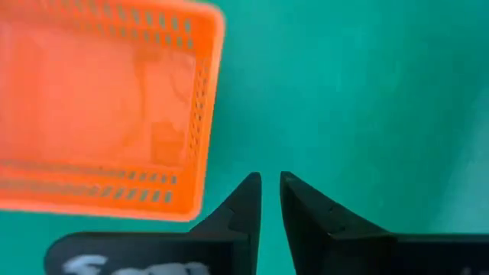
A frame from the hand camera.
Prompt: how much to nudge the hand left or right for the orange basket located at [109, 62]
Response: 10.3 centimetres to the left.

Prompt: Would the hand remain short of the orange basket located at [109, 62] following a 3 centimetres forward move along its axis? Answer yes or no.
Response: Yes.

